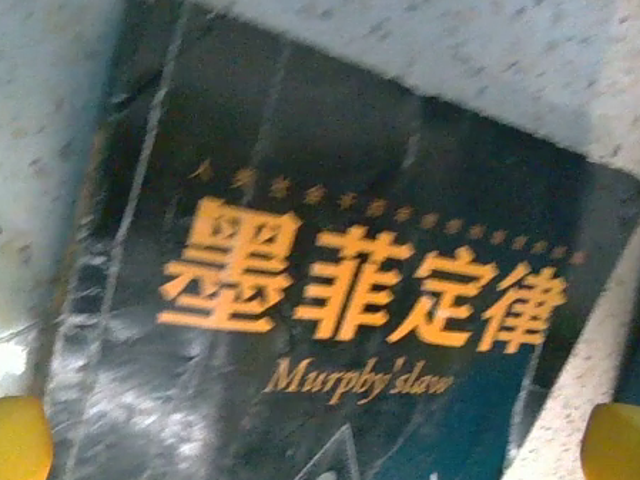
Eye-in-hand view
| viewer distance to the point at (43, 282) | 10.9cm. |
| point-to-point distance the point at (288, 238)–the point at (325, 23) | 4.7cm. |
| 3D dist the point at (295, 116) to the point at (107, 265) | 4.4cm. |
